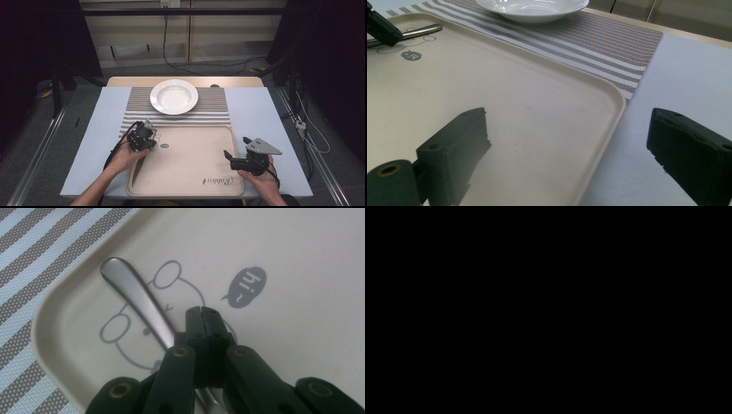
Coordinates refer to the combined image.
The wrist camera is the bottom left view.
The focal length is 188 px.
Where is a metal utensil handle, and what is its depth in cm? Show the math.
Position in the image: (138, 300)
Edge pixels: (133, 308), (151, 292)
Apparent size = √((151 − 133)² + (308 − 292)²) = 24 px
Real size ≈ 1.4 cm
Depth = focal length × real size ÷ apparent size = 188 × 1.4 ÷ 24 = 11.0 cm
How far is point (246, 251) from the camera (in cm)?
12.4
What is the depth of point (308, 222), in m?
0.13
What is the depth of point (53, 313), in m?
0.11
